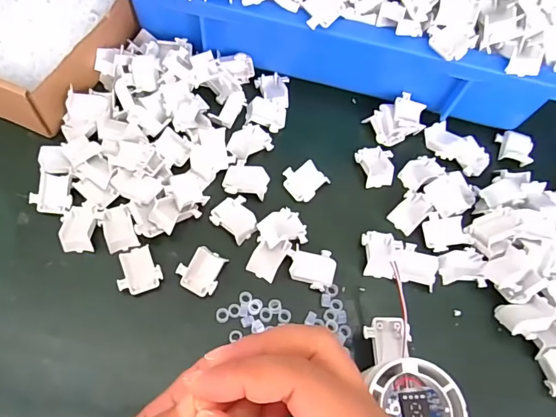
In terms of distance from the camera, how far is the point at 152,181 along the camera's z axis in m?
0.33

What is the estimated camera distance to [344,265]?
33.0 cm

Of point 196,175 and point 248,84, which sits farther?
point 248,84

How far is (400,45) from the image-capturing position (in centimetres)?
32.7

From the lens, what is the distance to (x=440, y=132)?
0.38 m

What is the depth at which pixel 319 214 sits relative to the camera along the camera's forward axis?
13.65 inches

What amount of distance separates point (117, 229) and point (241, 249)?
0.09 meters

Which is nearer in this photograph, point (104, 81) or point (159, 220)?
point (159, 220)

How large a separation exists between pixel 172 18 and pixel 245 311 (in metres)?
0.25

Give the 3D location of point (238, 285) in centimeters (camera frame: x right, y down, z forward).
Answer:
(-2.8, 5.4, 31.4)

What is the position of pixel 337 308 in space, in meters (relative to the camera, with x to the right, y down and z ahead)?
(0.041, 0.070, 0.314)

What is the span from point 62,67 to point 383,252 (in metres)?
0.28

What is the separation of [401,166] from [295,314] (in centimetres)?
14.6

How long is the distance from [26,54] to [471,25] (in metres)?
0.33

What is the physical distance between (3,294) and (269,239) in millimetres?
185

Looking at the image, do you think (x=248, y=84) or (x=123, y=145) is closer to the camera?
(x=123, y=145)

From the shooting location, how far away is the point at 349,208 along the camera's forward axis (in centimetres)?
35.5

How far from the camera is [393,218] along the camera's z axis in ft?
1.16

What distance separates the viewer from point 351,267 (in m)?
0.33

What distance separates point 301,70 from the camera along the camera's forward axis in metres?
0.40

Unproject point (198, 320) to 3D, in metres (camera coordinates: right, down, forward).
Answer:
(-0.054, 0.075, 0.300)
